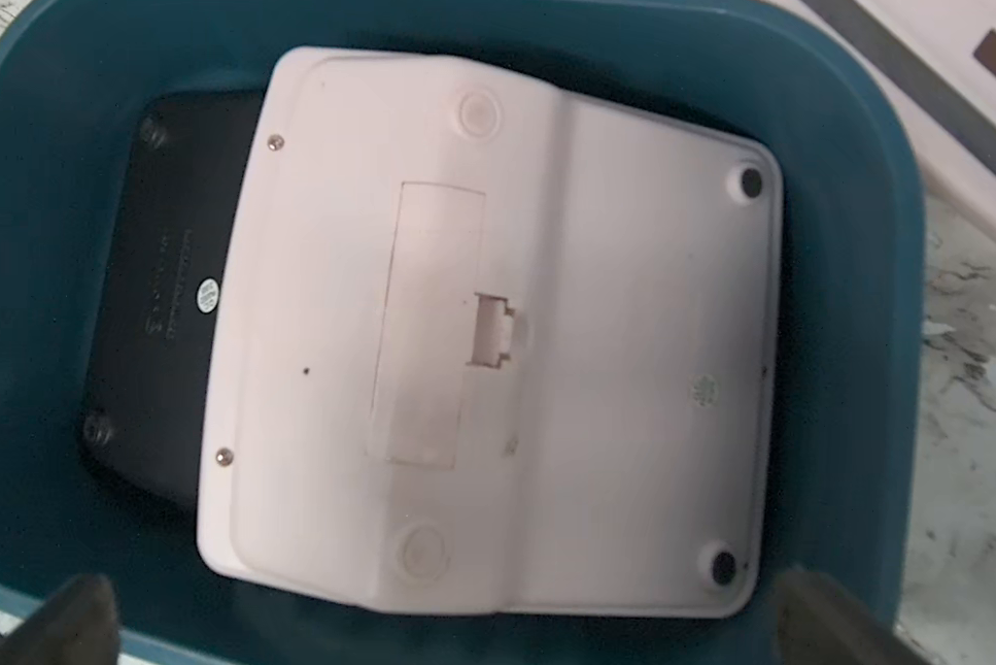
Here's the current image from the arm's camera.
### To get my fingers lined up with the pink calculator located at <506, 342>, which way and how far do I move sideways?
Right by 0.016 metres.

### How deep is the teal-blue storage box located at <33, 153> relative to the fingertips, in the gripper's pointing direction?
0.137 metres.

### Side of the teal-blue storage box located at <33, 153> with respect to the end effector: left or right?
Left.

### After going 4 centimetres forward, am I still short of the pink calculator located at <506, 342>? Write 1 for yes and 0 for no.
1

